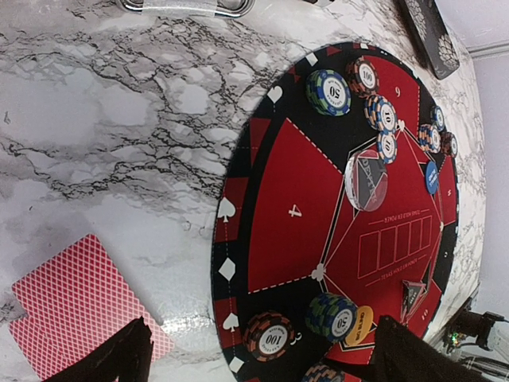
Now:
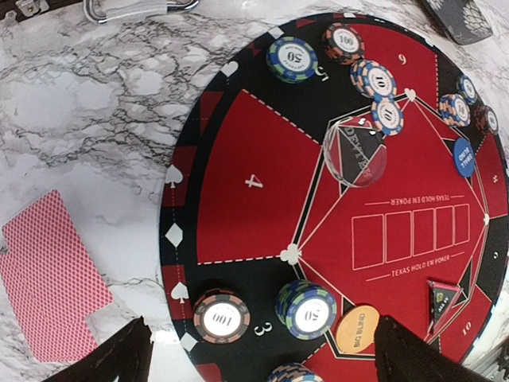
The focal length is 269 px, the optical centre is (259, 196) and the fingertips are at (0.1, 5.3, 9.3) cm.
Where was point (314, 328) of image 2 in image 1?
[342, 332]
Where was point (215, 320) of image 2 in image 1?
[268, 341]
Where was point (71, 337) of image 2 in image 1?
out of view
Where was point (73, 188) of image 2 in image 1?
[107, 227]
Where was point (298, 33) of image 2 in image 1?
[328, 62]
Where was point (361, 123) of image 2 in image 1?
[372, 154]
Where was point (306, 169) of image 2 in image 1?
[332, 196]
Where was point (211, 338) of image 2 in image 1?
[263, 358]
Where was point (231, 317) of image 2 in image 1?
[281, 336]
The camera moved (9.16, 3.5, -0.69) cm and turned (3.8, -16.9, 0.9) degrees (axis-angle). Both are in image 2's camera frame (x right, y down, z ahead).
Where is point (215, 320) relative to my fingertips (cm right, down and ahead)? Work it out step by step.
In image 1: (268, 341)
Lens distortion: significant, but it mostly cancels in the depth
Corrected for the turn = (268, 341) rotated by (-3.8, 16.9, -0.9) degrees = (356, 374)
Shift in x = 356 - 215 = 141 px
Pixels from centre = 356 - 259 = 97 px
Depth = (focal length × move right - pixels from centre × move ahead) / shift = (269 × 9.16 - 97 × (-0.69)) / 141 = (2464.04 - (-66.93)) / 141 = 2530.97 / 141 = 18.0 cm
Right of the camera ≈ -3.2 cm
Down from the camera ≈ 9.1 cm
Offset = (right, down, depth) - fingertips = (-3.2, 9.1, 18.0) - (0.1, 5.3, 9.3) = (-3.3, 3.8, 8.7) cm
Between the fingers? no
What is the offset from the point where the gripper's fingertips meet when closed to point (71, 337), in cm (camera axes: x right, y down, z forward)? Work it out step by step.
In image 1: out of view, so can't triangulate
Estimated depth ≈ 14.7 cm
Right of the camera ≈ -14.0 cm
Down from the camera ≈ 10.5 cm
Offset = (right, down, depth) - fingertips = (-14.0, 10.5, 14.7) - (0.1, 5.3, 9.3) = (-14.1, 5.2, 5.4) cm
Between the fingers? no
